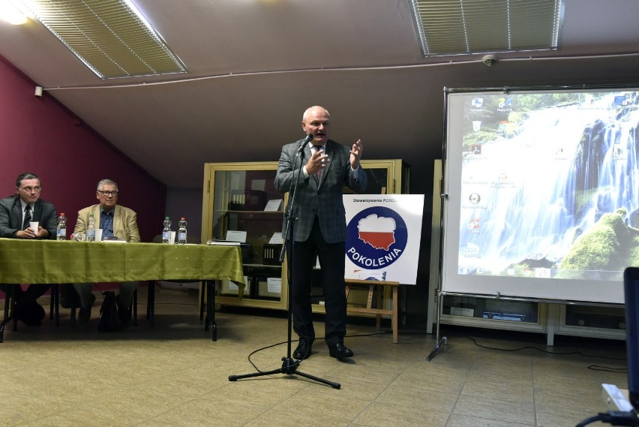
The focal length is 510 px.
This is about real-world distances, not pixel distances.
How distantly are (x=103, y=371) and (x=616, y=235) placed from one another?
2994 mm

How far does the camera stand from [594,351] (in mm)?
3814

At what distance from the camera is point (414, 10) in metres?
3.43

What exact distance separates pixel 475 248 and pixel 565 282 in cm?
57

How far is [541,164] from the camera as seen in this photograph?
330 centimetres

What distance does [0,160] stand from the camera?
4820 mm

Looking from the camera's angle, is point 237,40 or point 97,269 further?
point 237,40

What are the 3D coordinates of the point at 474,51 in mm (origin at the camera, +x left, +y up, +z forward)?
(-1137, 1189, 3779)

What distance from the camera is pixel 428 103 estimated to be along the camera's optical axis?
4.40 meters

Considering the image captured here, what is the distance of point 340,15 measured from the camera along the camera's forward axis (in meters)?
3.55

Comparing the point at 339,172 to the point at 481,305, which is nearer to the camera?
the point at 339,172

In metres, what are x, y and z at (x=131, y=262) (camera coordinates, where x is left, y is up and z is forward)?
(1.19, -0.31, 3.25)

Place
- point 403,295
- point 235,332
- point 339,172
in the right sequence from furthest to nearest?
point 403,295 > point 235,332 > point 339,172

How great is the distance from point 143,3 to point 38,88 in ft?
6.66

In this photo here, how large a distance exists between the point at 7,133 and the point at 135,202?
1.83 metres

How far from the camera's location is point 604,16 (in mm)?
3170

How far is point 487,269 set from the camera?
333 cm

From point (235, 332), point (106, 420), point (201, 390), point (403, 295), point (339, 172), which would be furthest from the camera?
point (403, 295)

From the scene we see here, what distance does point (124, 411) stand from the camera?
1.93 metres

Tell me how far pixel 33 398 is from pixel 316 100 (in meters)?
3.34

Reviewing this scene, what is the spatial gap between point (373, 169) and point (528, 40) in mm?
1811

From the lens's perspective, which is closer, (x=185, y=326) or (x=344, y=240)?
(x=344, y=240)

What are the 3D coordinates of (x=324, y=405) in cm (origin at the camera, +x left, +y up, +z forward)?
(-2, -79, 212)
